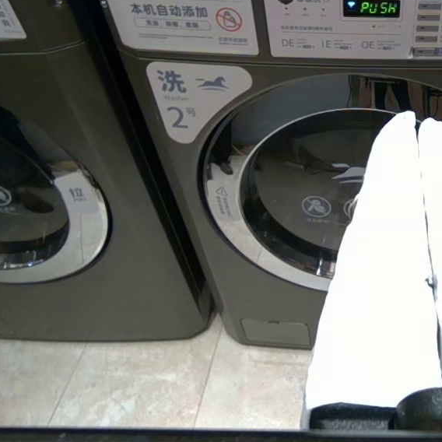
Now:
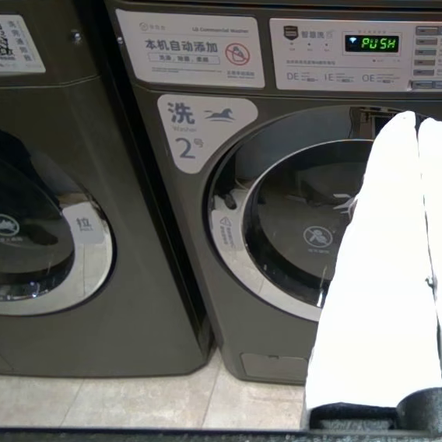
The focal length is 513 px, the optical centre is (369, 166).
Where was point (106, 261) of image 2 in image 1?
[102, 230]
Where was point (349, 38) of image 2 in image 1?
[347, 2]
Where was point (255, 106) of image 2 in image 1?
[249, 75]
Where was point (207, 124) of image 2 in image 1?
[199, 93]
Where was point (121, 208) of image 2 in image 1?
[114, 177]
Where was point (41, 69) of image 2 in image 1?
[22, 35]
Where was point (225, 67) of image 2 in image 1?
[216, 33]
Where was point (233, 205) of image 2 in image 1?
[229, 171]
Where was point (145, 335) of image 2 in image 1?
[145, 301]
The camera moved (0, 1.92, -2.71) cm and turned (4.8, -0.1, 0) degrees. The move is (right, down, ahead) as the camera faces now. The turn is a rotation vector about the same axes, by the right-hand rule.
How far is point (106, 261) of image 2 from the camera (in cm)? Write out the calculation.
Match in image 1: (102, 230)
Lens distortion: small
Without the rotation = (102, 230) rotated by (-4.8, 0.1, 0) degrees = (99, 274)
Shift in y = 274 - 261 = 13 px
Pixels from centre = 274 - 166 = 108 px
Depth = (focal length · move down - pixels from centre · move ahead) / shift = (513 · 1.92 - 108 · (-2.71)) / 13 = (984.96 - (-292.68)) / 13 = 1277.64 / 13 = 98.3 cm
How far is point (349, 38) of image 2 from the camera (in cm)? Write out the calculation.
Match in image 1: (347, 2)
Lens distortion: small
Without the rotation = (347, 2) rotated by (-4.8, 0.1, 0) degrees = (348, 48)
Shift in y = 48 - 38 = 10 px
Pixels from centre = 48 - 166 = -118 px
Depth = (focal length · move down - pixels from centre · move ahead) / shift = (513 · 1.92 - (-118) · (-2.71)) / 10 = (984.96 - 319.78) / 10 = 665.18 / 10 = 66.5 cm
